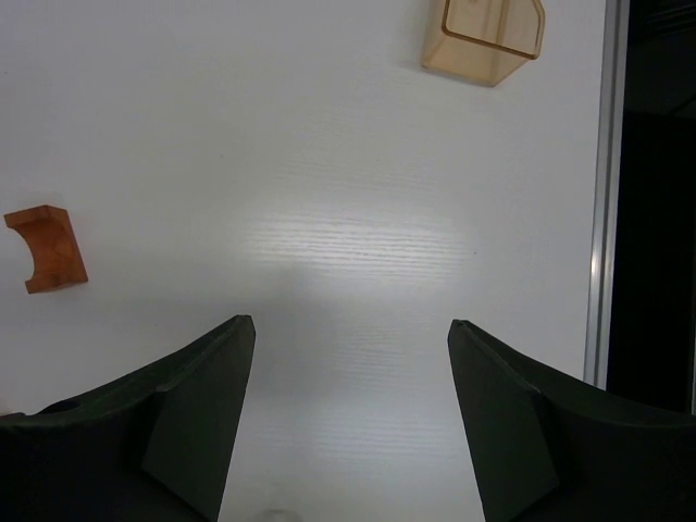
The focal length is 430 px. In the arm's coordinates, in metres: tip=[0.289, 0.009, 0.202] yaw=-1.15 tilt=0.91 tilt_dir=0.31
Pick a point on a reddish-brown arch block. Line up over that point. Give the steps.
Reddish-brown arch block: pixel (45, 227)
Where the gripper would land: (314, 303)
Offset right in the picture ≈ -0.201 m
Offset up in the picture ≈ 0.059 m
Picture right, in the arm's axes = (cos(yaw), sin(yaw)) = (cos(-1.15), sin(-1.15)) = (0.408, -0.913)
Picture up, in the arm's axes = (-sin(yaw), cos(yaw)) = (0.913, 0.408)
Move = offset right * picture right + offset up * picture up = -0.201 * (0.408, -0.913) + 0.059 * (0.913, 0.408) = (-0.028, 0.208) m
Target = tip + move = (0.289, 0.009) + (-0.028, 0.208) = (0.261, 0.217) m
Distance to move = sqrt((-0.028)^2 + 0.208^2) = 0.210 m
Already lined up (within 0.02 m)? 0.210 >= 0.02, so no
